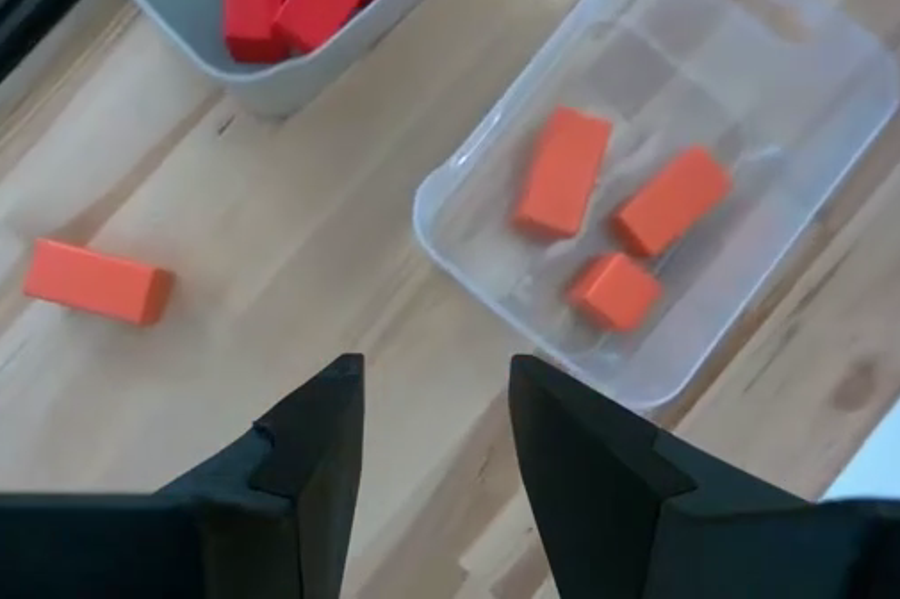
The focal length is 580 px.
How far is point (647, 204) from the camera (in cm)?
30.3
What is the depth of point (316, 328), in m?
0.314
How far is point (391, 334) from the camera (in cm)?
31.6
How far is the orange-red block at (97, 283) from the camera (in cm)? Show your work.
True span: about 2.8 cm
Edges: (90, 310), (105, 255)
Apparent span = sqrt((105 - 90)^2 + (310 - 255)^2) = 57 px
Distance from the camera = focal length * true span / apparent span = 580 * 2.8 / 57 = 28.5 cm
